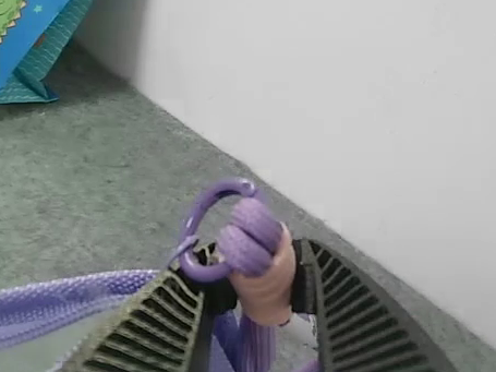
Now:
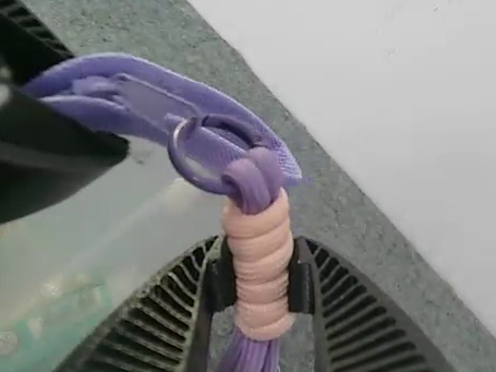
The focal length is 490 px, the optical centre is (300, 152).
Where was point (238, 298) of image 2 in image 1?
on the gripper
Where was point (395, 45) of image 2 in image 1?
[390, 124]
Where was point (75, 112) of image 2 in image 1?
moved
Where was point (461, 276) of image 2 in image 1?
out of view
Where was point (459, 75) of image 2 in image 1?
[461, 141]
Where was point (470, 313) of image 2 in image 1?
out of view
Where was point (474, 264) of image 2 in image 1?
out of view
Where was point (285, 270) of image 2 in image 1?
moved
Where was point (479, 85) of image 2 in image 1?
[483, 146]
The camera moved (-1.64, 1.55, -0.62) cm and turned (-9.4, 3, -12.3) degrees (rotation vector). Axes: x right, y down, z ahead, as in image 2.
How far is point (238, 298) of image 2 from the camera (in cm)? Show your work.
In image 1: it moves with the camera, so can't triangulate
Depth by eye ≈ 11.5 cm
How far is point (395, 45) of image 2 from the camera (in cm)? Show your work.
In image 1: (390, 124)
Lens distortion: small
Corrected for the turn = (390, 124) rotated by (9.4, -3, 12.3) degrees = (378, 61)
Parallax in x = 378 − 395 = -17 px
Pixels from centre = 378 − 300 = 78 px
Depth = (focal length × move right − pixels from centre × move ahead) / parallax = (490 × (-1.64) − 78 × (-0.62)) / (-17) = (-803.6 − (-48.36)) / (-17) = -755.24 / (-17) = 44.4 cm
